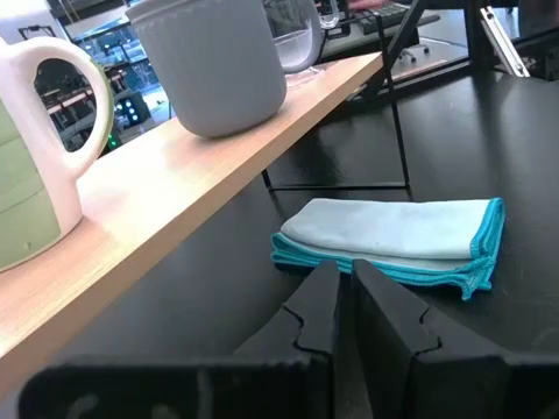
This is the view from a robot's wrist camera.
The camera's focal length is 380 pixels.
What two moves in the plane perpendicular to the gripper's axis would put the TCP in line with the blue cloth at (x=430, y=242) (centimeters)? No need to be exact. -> 8cm to the right, 7cm down
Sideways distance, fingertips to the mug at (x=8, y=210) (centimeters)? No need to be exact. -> 14cm to the left
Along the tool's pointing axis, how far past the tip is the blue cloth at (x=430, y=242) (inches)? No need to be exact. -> roughly 7in
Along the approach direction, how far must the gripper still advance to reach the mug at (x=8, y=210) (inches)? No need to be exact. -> roughly 2in
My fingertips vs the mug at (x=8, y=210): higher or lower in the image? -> lower
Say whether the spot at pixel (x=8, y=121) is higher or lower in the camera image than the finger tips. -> higher
